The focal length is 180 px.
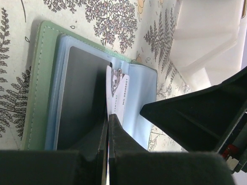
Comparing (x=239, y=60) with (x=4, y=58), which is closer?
(x=4, y=58)

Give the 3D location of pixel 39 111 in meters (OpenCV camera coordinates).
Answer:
(-0.048, 0.011, 0.099)

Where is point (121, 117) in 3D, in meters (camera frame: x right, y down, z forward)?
(-0.002, 0.022, 0.167)

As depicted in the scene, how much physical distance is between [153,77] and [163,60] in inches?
2.13

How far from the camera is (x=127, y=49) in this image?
17.6cm

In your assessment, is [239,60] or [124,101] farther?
[239,60]

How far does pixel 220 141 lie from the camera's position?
14.1 cm

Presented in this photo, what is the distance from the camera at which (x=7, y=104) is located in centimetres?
9.1

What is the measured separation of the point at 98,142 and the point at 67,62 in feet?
0.165

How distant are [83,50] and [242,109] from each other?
0.120 meters

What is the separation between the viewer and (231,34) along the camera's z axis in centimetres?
21.3

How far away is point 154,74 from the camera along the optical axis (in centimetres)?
20.6

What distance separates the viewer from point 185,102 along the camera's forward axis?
171mm

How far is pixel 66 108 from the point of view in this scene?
0.108m

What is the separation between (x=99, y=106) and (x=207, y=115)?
94 mm

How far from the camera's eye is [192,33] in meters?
0.245

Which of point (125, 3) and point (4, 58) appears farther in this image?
point (125, 3)
